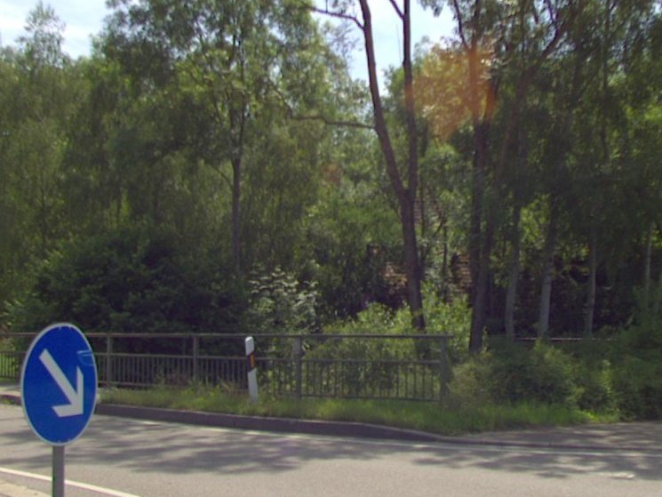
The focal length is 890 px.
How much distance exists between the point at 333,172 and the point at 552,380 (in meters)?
21.4

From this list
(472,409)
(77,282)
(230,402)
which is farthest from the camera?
(77,282)

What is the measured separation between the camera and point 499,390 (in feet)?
47.4

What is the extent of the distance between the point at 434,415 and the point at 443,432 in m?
0.66

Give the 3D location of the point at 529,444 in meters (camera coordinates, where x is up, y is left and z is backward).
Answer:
(-2.22, -2.30, -10.34)

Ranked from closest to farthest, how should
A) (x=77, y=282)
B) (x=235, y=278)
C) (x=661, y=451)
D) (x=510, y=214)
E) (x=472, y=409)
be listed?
1. (x=661, y=451)
2. (x=472, y=409)
3. (x=510, y=214)
4. (x=77, y=282)
5. (x=235, y=278)

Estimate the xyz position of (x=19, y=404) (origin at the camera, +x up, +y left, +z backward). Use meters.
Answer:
(-2.66, 5.48, -15.23)

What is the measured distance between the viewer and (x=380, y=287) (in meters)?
33.1

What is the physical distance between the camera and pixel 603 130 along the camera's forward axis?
22.5 m

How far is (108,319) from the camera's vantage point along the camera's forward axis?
20.0m

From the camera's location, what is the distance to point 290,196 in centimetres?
3343

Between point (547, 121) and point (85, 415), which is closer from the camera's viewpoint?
point (85, 415)

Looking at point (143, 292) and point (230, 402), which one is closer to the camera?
point (230, 402)

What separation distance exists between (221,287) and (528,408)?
32.0ft

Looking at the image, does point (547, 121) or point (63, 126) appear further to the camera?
point (63, 126)

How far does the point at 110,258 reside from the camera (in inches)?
812

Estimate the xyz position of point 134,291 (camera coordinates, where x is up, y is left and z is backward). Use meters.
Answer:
(-1.02, 4.85, -21.65)

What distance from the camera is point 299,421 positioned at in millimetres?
11533

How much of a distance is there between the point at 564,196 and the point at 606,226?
1078mm

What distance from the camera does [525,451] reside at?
1001 centimetres

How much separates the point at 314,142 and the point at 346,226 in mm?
6011

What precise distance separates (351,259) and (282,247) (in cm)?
541

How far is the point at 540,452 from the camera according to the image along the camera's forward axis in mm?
9844
